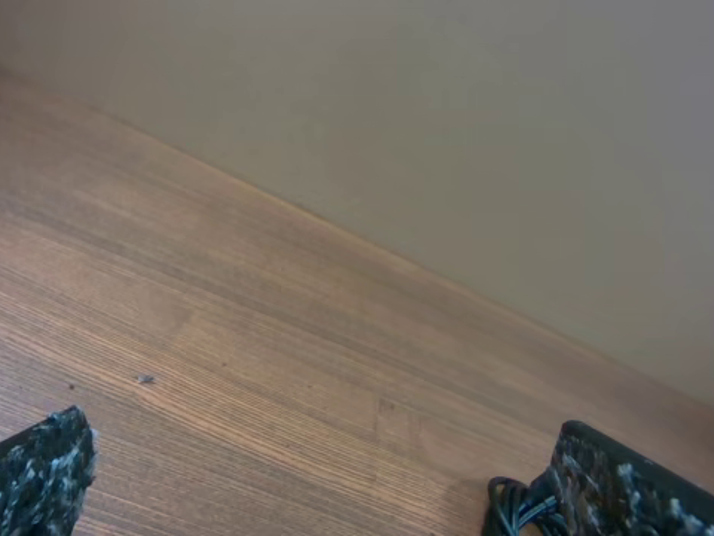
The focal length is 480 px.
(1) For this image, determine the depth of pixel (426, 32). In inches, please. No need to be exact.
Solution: 21
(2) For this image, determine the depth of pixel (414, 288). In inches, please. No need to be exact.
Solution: 23
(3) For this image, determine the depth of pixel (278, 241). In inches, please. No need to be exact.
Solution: 21
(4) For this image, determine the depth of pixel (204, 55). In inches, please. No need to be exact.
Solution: 22
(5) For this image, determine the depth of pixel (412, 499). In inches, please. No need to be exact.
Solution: 13
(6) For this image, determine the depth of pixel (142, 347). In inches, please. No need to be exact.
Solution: 12
